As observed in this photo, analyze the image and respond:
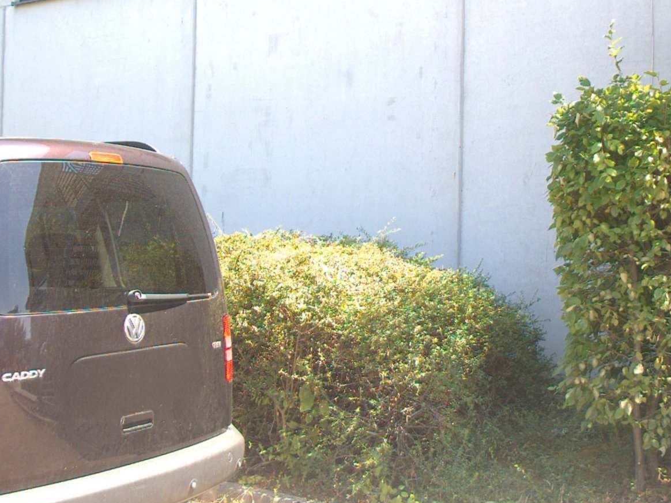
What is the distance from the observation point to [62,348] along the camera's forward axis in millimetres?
3528

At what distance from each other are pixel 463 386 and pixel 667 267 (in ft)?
3.93

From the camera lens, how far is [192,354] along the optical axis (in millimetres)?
3961

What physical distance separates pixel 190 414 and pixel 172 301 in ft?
1.52

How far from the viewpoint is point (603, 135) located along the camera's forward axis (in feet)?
14.7

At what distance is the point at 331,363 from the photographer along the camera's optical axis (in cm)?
512

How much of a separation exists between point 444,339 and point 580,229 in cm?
95

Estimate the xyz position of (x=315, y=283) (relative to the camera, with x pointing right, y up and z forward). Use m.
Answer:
(-0.11, -0.17, 5.22)

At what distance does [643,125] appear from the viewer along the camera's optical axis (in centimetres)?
438

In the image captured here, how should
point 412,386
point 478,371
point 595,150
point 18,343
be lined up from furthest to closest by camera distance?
point 478,371, point 412,386, point 595,150, point 18,343

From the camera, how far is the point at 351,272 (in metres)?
5.18

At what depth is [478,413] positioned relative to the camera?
5.15 m

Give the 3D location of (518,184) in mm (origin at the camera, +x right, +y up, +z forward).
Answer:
(1406, 491, 7131)

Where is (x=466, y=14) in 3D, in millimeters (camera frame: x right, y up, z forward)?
(1046, 1803, 7371)

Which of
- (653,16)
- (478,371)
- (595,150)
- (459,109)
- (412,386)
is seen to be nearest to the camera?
(595,150)

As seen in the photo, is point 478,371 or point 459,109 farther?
point 459,109

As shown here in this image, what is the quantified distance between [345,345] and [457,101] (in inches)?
117

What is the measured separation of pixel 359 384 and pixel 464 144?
8.52 ft

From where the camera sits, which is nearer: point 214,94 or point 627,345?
point 627,345

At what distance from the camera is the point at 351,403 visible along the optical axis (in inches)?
206

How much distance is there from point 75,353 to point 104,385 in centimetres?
29

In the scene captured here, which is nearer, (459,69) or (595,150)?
(595,150)

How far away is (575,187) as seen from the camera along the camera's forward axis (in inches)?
179
